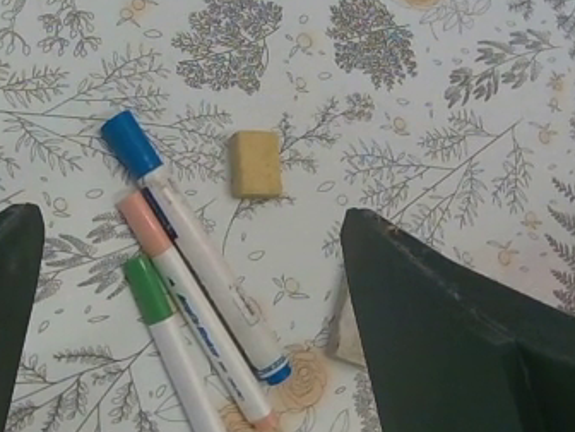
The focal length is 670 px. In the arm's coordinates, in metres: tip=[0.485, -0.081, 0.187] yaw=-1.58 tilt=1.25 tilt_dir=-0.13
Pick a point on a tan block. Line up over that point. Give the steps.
Tan block: pixel (254, 148)
Where the gripper would land: (70, 302)
Error right in the image ≈ 0.082 m
Error up in the image ≈ 0.076 m
Image right, in the arm's axes = (cos(yaw), sin(yaw)) = (cos(-1.58), sin(-1.58)) = (-0.009, -1.000)
Image up, in the arm's axes = (-sin(yaw), cos(yaw)) = (1.000, -0.009)
Move = error right × image right + error up × image up = 0.082 × (-0.009, -1.000) + 0.076 × (1.000, -0.009) = (0.075, -0.083) m
Target = tip + move = (0.485, -0.081) + (0.075, -0.083) = (0.560, -0.164) m
Length of the move = √(0.075² + (-0.083)²) = 0.112 m
Already lined up (within 0.02 m)? 0.112 ≥ 0.02, so no
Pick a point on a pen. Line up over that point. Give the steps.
Pen: pixel (197, 311)
Where the gripper would land: (70, 302)
Error right in the image ≈ 0.055 m
Error up in the image ≈ -0.002 m
Image right, in the arm's axes = (cos(yaw), sin(yaw)) = (cos(-1.58), sin(-1.58)) = (-0.009, -1.000)
Image up, in the arm's axes = (-sin(yaw), cos(yaw)) = (1.000, -0.009)
Move = error right × image right + error up × image up = 0.055 × (-0.009, -1.000) + (-0.002) × (1.000, -0.009) = (-0.002, -0.055) m
Target = tip + move = (0.485, -0.081) + (-0.002, -0.055) = (0.483, -0.136) m
Length of the move = √((-0.002)² + (-0.055)²) = 0.055 m
Already lined up (within 0.02 m)? 0.055 ≥ 0.02, so no
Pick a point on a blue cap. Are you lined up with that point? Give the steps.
Blue cap: pixel (120, 131)
Where the gripper would land: (70, 302)
Error right in the image ≈ 0.015 m
Error up in the image ≈ 0.076 m
Image right, in the arm's axes = (cos(yaw), sin(yaw)) = (cos(-1.58), sin(-1.58)) = (-0.009, -1.000)
Image up, in the arm's axes = (-sin(yaw), cos(yaw)) = (1.000, -0.009)
Move = error right × image right + error up × image up = 0.015 × (-0.009, -1.000) + 0.076 × (1.000, -0.009) = (0.076, -0.016) m
Target = tip + move = (0.485, -0.081) + (0.076, -0.016) = (0.561, -0.097) m
Length of the move = √(0.076² + (-0.016)²) = 0.078 m
Lined up (within 0.02 m)? 0.078 ≥ 0.02, so no
